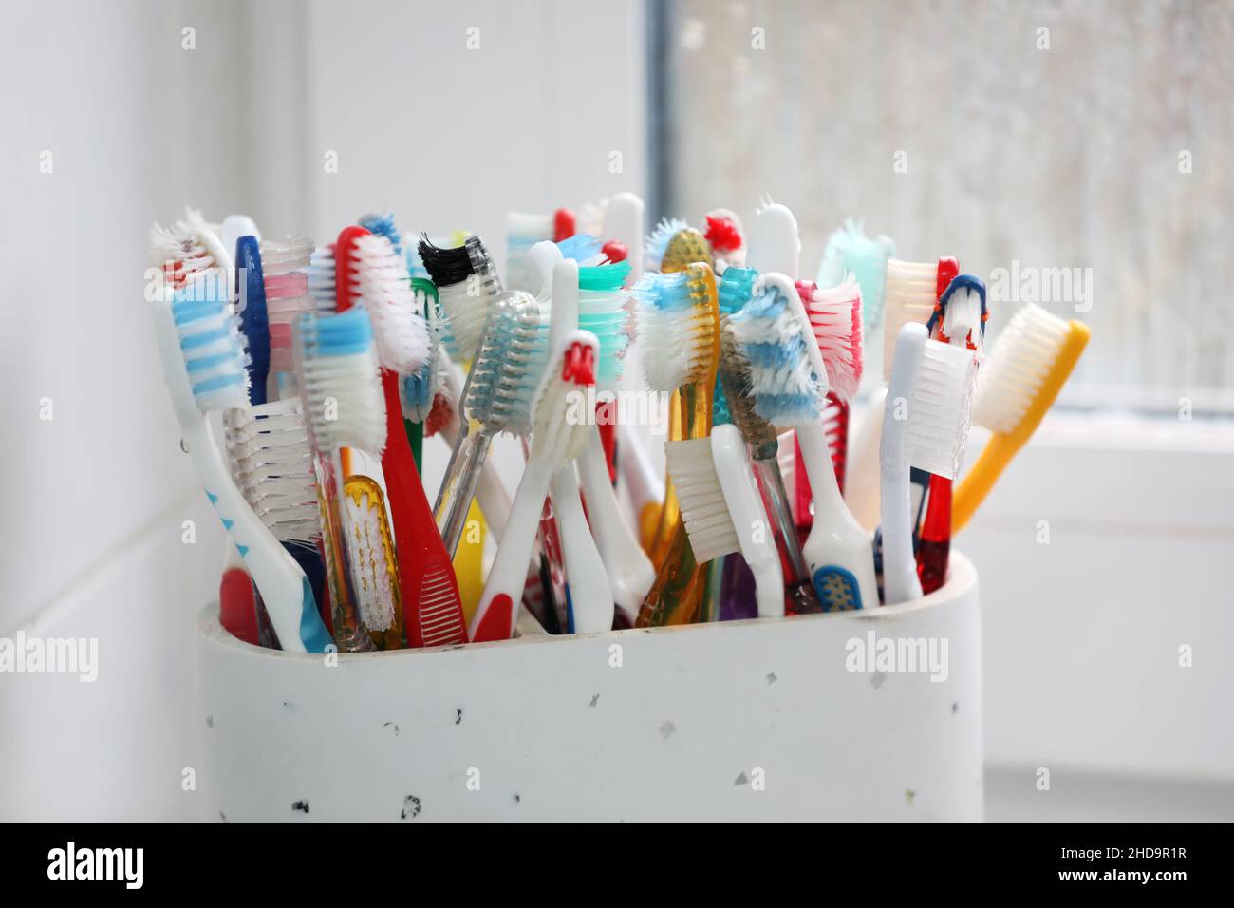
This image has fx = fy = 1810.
**what is distance of the white toothbrush seen at (917, 443) to the camera
1) 0.170 m
2) 0.261 m
3) 0.399 m**
3

**What would the white ceramic toothbrush holder measure tip to tip?
1) 0.170 m
2) 0.108 m**
1

